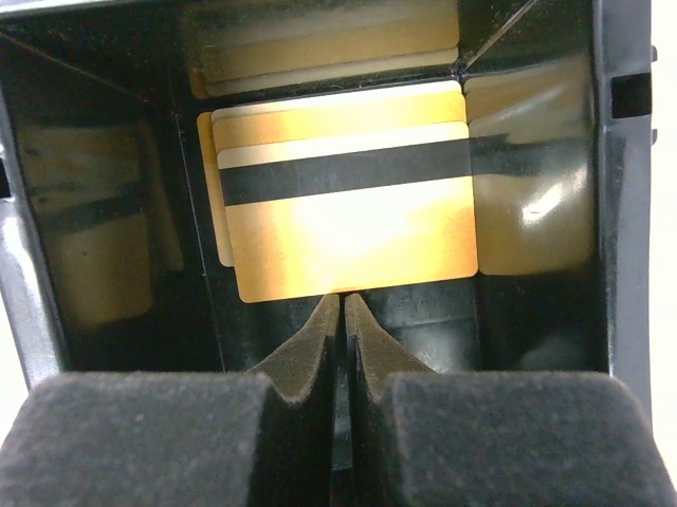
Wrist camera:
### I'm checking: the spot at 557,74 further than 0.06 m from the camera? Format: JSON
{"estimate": true}

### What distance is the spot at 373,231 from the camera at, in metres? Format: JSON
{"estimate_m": 0.148}

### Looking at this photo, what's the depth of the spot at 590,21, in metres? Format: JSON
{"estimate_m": 0.076}

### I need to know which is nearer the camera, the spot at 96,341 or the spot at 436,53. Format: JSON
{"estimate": "spot at 96,341"}

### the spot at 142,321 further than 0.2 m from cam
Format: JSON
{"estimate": false}

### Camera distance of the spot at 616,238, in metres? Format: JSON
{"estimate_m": 0.081}

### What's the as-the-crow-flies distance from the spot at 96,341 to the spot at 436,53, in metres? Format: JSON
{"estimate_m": 0.125}

